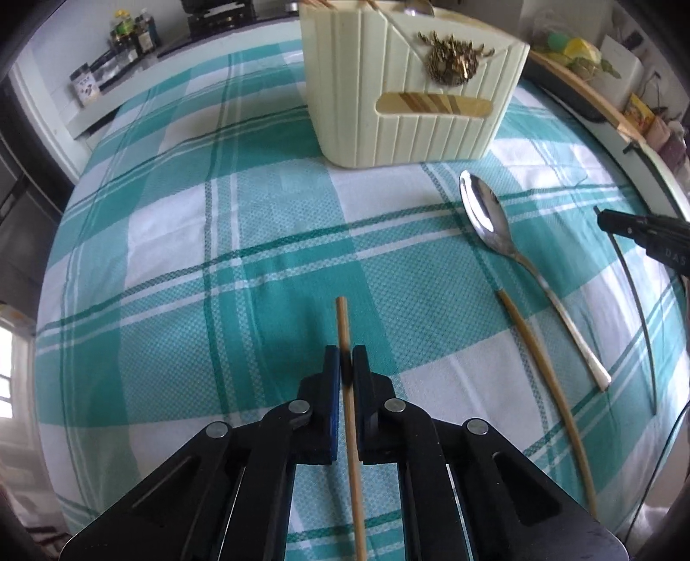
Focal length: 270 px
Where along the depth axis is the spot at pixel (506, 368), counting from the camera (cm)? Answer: 13.2 cm
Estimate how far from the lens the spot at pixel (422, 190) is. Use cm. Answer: 18.7 cm
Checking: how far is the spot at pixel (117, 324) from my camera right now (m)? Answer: 0.143 m
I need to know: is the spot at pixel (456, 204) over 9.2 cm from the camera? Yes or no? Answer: yes
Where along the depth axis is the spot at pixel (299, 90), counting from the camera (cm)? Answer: 26.1 cm
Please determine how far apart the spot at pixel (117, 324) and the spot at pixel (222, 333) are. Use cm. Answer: 9.7 cm
